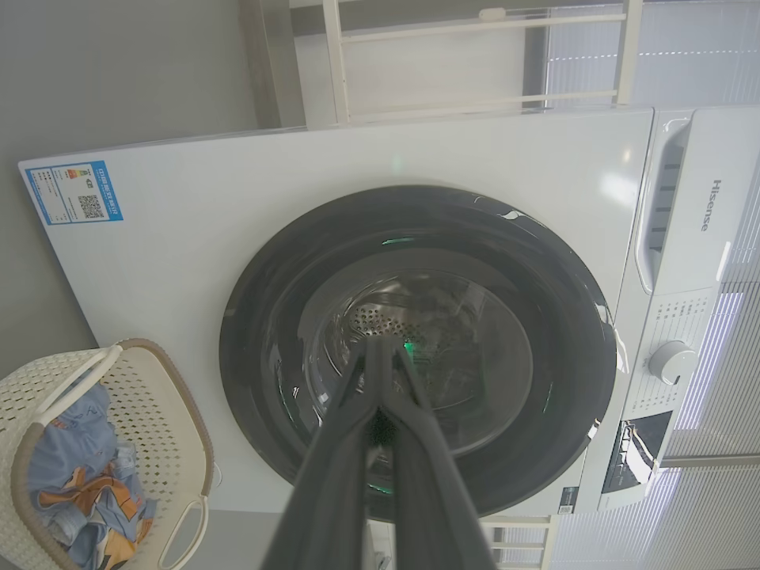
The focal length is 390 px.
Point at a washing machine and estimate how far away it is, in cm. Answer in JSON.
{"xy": [511, 238], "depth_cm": 40.4}
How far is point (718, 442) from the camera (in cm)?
169.1
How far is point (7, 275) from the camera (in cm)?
42.9
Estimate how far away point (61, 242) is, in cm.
45.6
